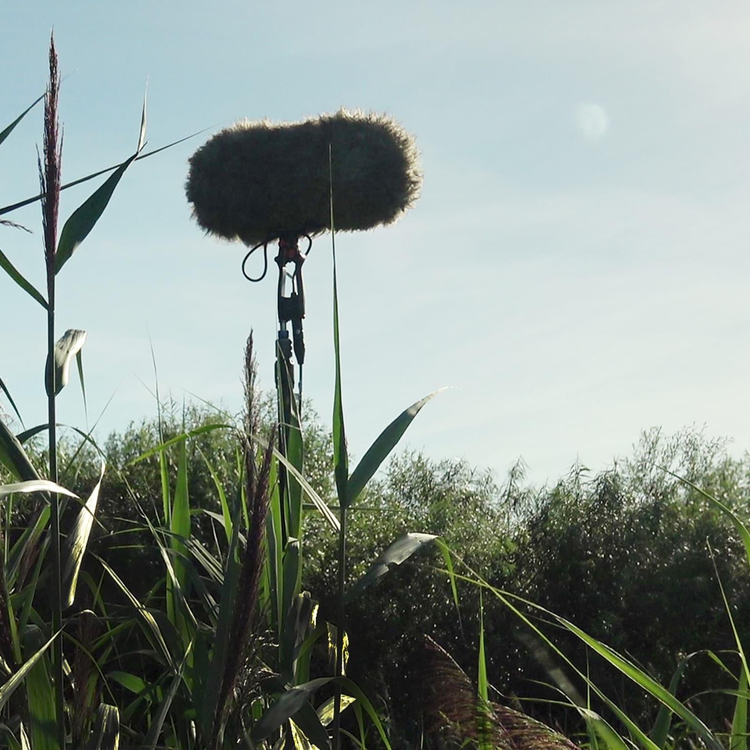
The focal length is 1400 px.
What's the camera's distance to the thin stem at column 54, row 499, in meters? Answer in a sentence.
The thin stem at column 54, row 499 sits 2.4 metres from the camera.
